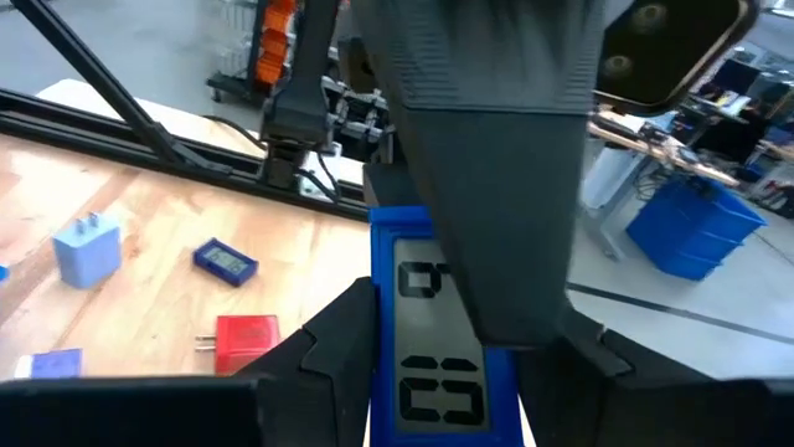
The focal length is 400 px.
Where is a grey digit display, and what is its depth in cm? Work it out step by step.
Position in the image: (225, 260)
Endpoints: (208, 250), (243, 270)
Size in pixels = √((243 − 208)² + (270 − 250)²) = 40 px
Physical size ≈ 4.6 cm
Distance from the camera = focal length × physical size ÷ size in pixels = 400 × 4.6 ÷ 40 = 46.0 cm
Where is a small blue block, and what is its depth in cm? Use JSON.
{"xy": [87, 242], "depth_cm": 35.4}
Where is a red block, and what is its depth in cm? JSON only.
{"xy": [246, 334], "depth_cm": 36.8}
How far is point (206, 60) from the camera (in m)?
2.834
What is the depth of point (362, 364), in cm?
7.8
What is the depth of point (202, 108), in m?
2.293
